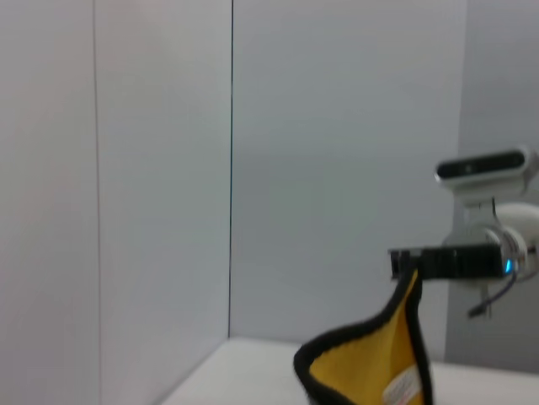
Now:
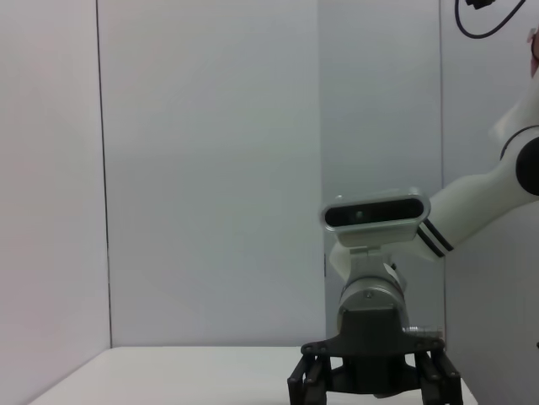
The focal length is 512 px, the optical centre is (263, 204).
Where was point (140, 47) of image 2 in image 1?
[272, 37]
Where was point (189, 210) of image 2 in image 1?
[310, 205]
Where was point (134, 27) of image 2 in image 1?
[268, 16]
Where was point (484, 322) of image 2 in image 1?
out of view
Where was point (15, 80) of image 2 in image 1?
[165, 83]
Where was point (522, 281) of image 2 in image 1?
out of view
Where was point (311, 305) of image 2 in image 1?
[429, 311]
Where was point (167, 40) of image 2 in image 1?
[300, 31]
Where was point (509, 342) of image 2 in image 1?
out of view
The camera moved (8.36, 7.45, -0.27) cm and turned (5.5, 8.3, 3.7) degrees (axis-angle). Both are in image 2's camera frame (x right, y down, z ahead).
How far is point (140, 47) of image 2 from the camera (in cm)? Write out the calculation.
Same point in image 1: (272, 37)
Lens distortion: small
Corrected for the turn = (272, 37) rotated by (-5.5, -8.3, -3.7) degrees = (189, 91)
Disparity in x = 189 − 140 = 49 px
Pixels from centre = 189 − 263 = -74 px
Depth = (focal length × move right − pixels from centre × move ahead) / disparity = (512 × 8.36 − (-74) × (-0.27)) / 49 = (4280.32 − 19.98) / 49 = 4260.34 / 49 = 86.9 cm
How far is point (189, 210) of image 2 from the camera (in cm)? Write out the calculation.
Same point in image 1: (310, 205)
Lens distortion: small
Corrected for the turn = (310, 205) rotated by (-5.5, -8.3, -3.7) degrees = (237, 254)
Disparity in x = 237 − 189 = 48 px
Pixels from centre = 237 − 263 = -26 px
Depth = (focal length × move right − pixels from centre × move ahead) / disparity = (512 × 8.36 − (-26) × (-0.27)) / 48 = (4280.32 − 7.02) / 48 = 4273.3 / 48 = 89.0 cm
